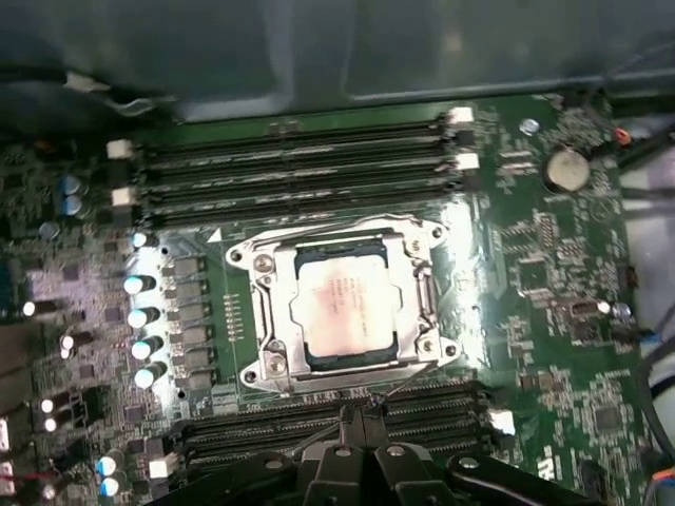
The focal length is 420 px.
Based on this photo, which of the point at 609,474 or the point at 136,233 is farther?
the point at 609,474

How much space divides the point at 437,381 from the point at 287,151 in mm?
130

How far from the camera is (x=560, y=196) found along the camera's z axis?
20.6 cm

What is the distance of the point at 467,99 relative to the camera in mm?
203

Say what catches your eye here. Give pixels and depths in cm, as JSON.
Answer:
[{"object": "green motherboard", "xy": [538, 274], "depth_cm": 20.5}, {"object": "cpu", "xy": [344, 306], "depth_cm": 19.0}, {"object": "metal-framed socket", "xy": [256, 276], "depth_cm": 19.0}]

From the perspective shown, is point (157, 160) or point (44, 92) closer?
point (44, 92)

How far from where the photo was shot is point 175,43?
0.14 metres

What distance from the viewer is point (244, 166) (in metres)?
0.19

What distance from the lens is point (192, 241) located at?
0.19 meters

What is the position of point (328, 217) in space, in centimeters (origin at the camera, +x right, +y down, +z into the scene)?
(-0.4, -1.9, 19.6)

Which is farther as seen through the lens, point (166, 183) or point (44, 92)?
point (166, 183)

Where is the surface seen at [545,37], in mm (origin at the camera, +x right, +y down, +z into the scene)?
(79, -83, 155)

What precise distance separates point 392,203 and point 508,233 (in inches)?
2.34

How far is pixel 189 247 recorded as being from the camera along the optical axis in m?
0.19

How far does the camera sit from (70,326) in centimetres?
18.9

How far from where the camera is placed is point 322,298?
0.19m

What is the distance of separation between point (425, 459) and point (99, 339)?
0.16 metres

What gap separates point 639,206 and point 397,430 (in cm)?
17.8
